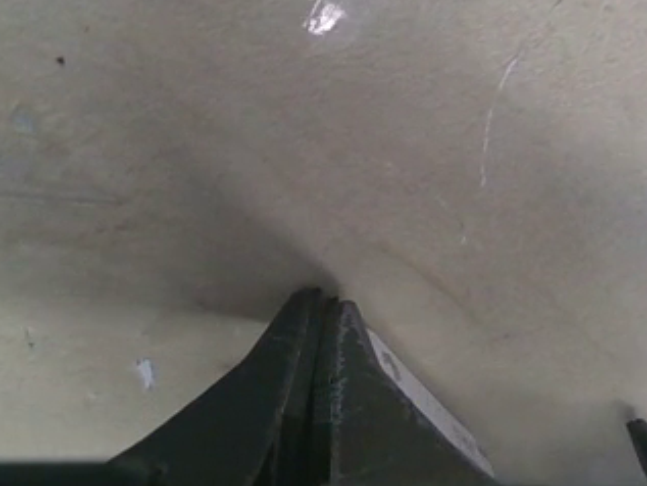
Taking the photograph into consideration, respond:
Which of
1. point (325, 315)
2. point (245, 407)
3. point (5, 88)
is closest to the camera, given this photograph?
point (245, 407)

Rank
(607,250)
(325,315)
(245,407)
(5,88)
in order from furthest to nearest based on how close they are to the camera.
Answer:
(607,250), (325,315), (5,88), (245,407)

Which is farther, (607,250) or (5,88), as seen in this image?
(607,250)

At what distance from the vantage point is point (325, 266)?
146mm

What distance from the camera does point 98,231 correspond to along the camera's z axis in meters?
0.13

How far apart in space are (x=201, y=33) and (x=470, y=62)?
42mm

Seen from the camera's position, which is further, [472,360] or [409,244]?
[472,360]

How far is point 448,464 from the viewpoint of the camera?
0.08 metres

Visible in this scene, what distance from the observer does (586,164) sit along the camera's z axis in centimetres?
14.1

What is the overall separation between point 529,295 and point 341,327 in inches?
2.21

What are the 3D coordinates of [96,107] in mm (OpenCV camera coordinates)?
(-33, -20, 116)

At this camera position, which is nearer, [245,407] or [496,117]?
[245,407]

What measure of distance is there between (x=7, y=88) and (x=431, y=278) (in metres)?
0.08

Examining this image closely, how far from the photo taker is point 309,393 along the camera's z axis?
100mm

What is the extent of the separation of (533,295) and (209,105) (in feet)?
0.26

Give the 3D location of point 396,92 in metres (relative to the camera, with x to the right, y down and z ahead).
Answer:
(0.012, -0.024, 0.124)

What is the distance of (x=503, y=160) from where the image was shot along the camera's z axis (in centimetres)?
13.7

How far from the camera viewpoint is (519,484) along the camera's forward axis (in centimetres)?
20.8

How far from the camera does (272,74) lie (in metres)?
0.12

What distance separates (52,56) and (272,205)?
0.04m

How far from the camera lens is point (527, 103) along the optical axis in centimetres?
13.0

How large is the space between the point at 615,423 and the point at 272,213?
11.7cm

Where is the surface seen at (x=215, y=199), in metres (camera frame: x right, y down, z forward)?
(-0.018, -0.007, 0.131)
